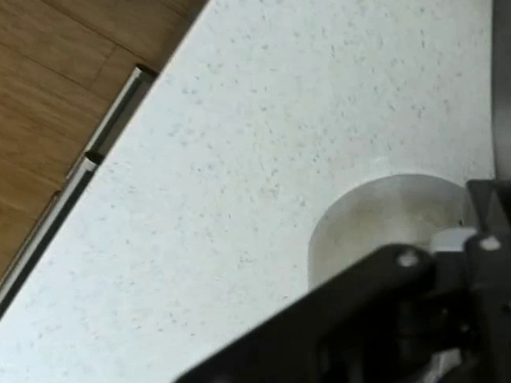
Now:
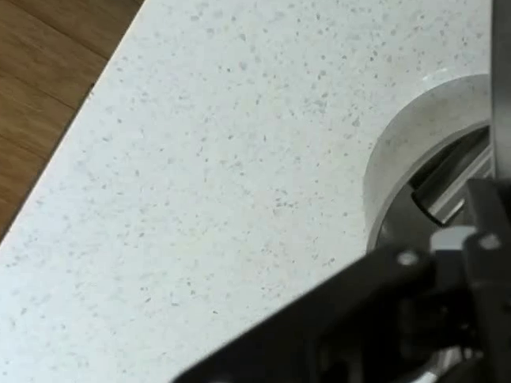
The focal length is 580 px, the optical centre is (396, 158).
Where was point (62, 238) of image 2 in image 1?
[69, 287]
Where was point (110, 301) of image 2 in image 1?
[108, 329]
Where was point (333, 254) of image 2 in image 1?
[285, 295]
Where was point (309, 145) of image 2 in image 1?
[265, 221]
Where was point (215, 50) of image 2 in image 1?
[189, 156]
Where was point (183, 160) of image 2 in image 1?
[165, 232]
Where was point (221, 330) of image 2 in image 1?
[197, 347]
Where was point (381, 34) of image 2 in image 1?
[322, 143]
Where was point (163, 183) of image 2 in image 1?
[149, 248]
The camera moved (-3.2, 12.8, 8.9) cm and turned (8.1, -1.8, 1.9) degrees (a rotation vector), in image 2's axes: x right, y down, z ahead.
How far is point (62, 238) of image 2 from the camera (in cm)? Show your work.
In image 1: (69, 287)
Lens distortion: small
Corrected for the turn = (69, 287) rotated by (-8.1, 1.8, -1.9) degrees = (85, 384)
Disparity in y = 384 - 238 = 146 px
Pixels from centre = 384 - 158 = 226 px
Depth = (focal length × move down - pixels from centre × move ahead) / disparity = (580 × 12.8 - 226 × 8.9) / 146 = (7424 - 2011.4) / 146 = 5412.6 / 146 = 37.1 cm
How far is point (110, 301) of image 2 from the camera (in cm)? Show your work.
In image 1: (108, 329)
Lens distortion: small
Corrected for the turn = (108, 329) rotated by (-8.1, 1.8, -1.9) degrees = (123, 429)
Disparity in y = 429 - 301 = 128 px
Pixels from centre = 429 - 158 = 271 px
Depth = (focal length × move down - pixels from centre × move ahead) / disparity = (580 × 12.8 - 271 × 8.9) / 128 = (7424 - 2411.9) / 128 = 5012.1 / 128 = 39.2 cm
